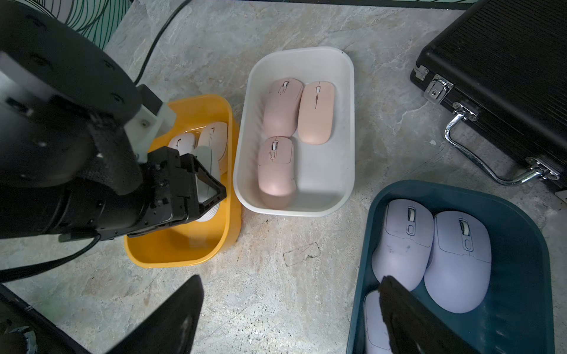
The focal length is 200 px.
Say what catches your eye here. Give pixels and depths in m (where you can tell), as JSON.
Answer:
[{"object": "yellow bin", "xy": [184, 254]}, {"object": "teal bin", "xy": [521, 244], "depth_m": 0.211}, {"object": "white bin", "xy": [343, 129]}]

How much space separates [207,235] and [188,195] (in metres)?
0.155

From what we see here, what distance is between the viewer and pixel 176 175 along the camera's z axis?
0.188 metres

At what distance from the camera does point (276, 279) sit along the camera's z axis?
0.291 m

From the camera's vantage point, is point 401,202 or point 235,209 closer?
point 401,202

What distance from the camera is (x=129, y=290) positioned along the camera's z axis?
0.325 metres

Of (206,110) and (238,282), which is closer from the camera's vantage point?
(238,282)

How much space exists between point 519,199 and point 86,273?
0.676m

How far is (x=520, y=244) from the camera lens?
0.213 m

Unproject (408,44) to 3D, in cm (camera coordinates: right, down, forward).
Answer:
(22.2, -22.4, 36.3)

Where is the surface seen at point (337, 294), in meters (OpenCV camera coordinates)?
(0.070, 0.151, 0.273)

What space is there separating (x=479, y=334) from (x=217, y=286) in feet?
1.105

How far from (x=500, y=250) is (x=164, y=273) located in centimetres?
46.4

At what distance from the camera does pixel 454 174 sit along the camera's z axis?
11.34 inches

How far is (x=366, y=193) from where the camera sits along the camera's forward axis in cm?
30.3

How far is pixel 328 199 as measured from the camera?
1.015ft

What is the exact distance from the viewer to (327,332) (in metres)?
0.263

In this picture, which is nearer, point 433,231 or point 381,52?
point 433,231
